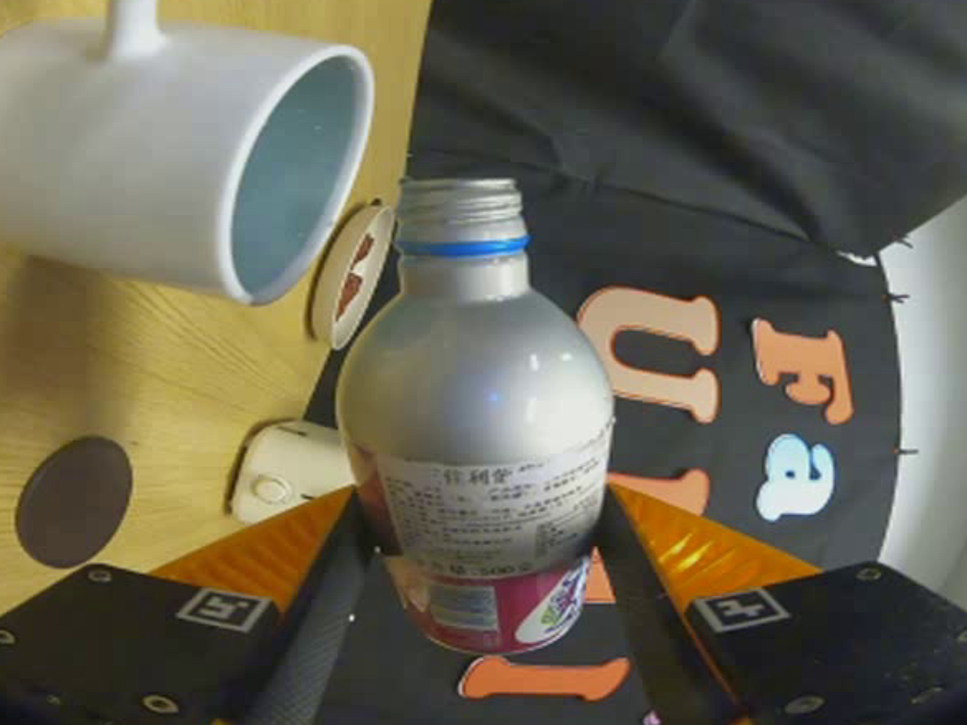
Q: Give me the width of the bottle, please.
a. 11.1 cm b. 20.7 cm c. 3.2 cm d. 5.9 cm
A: d. 5.9 cm
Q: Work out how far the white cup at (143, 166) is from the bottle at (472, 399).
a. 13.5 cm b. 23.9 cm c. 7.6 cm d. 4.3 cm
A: c. 7.6 cm
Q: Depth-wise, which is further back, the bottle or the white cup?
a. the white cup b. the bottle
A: b. the bottle
